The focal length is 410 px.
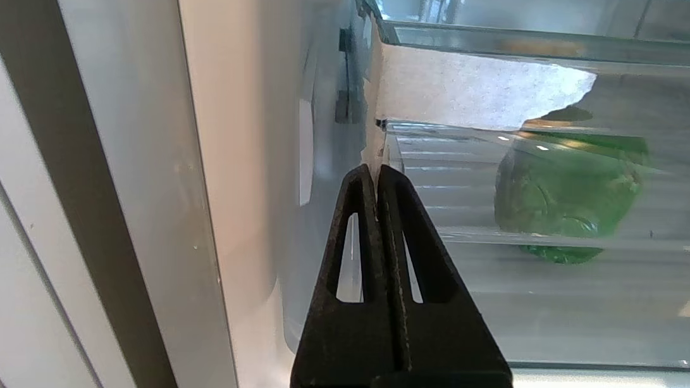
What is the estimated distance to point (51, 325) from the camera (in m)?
0.16

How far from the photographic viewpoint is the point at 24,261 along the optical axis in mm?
143

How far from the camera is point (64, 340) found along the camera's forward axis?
168mm

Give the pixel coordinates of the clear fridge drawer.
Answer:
[566,304]

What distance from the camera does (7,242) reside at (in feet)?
0.45

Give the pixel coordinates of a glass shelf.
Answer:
(535, 42)

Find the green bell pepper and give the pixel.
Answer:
(566, 190)
